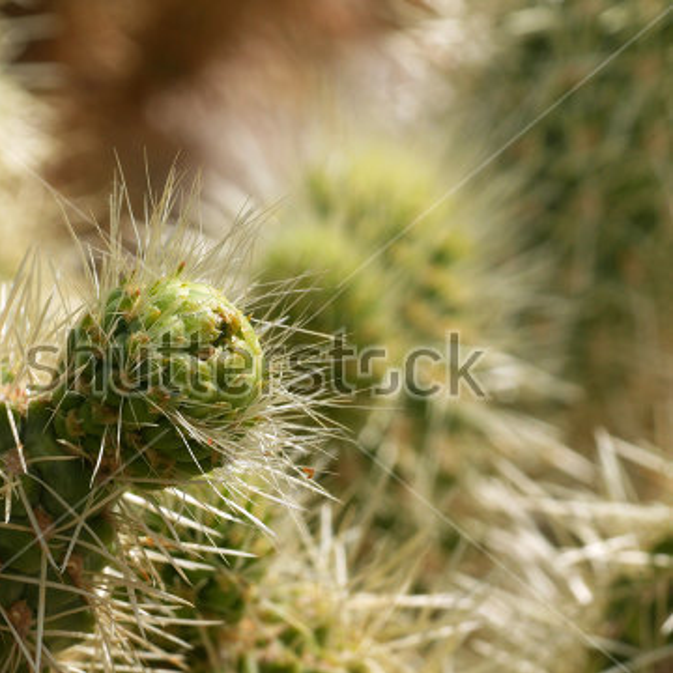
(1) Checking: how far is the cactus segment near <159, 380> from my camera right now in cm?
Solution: About 26.7cm
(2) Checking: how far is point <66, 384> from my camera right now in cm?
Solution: About 28.2cm
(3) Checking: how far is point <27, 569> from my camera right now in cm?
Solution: About 28.3cm
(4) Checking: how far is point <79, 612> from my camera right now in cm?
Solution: About 29.3cm
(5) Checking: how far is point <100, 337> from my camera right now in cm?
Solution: About 27.9cm
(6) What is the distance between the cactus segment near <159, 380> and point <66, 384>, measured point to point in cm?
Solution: About 2.2cm
